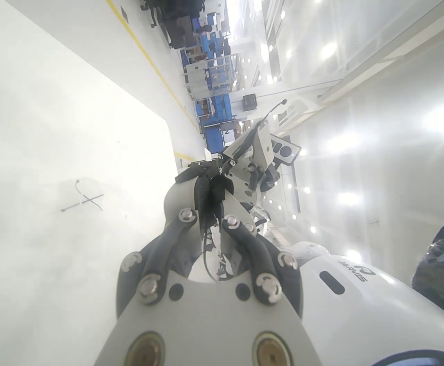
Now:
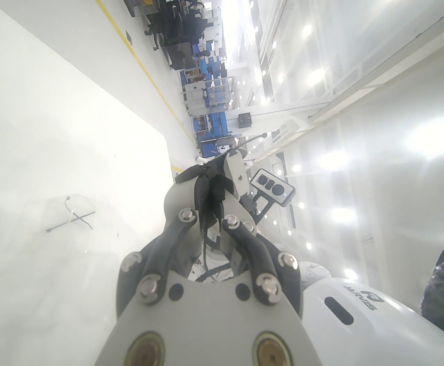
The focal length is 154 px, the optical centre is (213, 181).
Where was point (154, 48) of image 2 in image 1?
[151, 25]
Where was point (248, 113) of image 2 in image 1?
[253, 95]
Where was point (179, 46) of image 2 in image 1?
[179, 22]
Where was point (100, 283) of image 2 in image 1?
[113, 258]
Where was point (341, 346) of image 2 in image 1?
[331, 312]
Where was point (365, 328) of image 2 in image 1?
[354, 296]
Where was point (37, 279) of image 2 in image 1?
[57, 251]
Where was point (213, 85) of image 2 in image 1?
[215, 64]
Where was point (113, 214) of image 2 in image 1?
[120, 197]
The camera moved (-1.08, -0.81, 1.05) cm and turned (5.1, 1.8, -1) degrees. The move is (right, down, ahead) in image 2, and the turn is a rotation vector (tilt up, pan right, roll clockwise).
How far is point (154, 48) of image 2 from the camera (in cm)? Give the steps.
Match in image 1: (151, 25)
Lens distortion: small
Corrected for the turn = (151, 25) rotated by (-5.1, -1.8, 1) degrees = (153, 48)
Parallax in x = 153 − 154 = -1 px, too small to triangulate
Depth by eye ≈ 280.4 cm
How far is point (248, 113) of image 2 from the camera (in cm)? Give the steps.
Match in image 1: (253, 95)
Lens distortion: small
Corrected for the turn = (253, 95) rotated by (-5.1, -1.8, 1) degrees = (248, 113)
Parallax in x = 248 − 248 = 0 px, too small to triangulate
Depth by eye ≈ 536.1 cm
